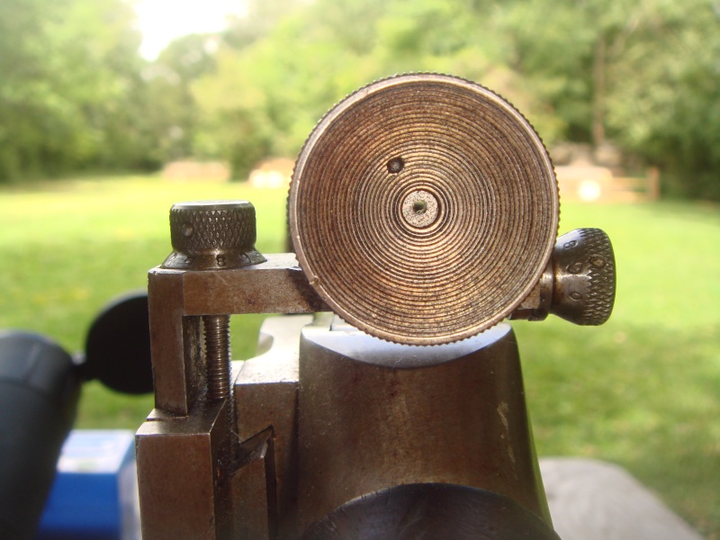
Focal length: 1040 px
How wide is the knurled adjustment knob at (212, 236) from the gripper's point of view in cm?
Answer:
1.0 cm.
What does the threaded screw measure across in cm?
Answer:
0.3 cm.
Does the diopter sight disc at (424, 209) measure less than 7 cm from side to side?
A. Yes B. No
Answer:
A.
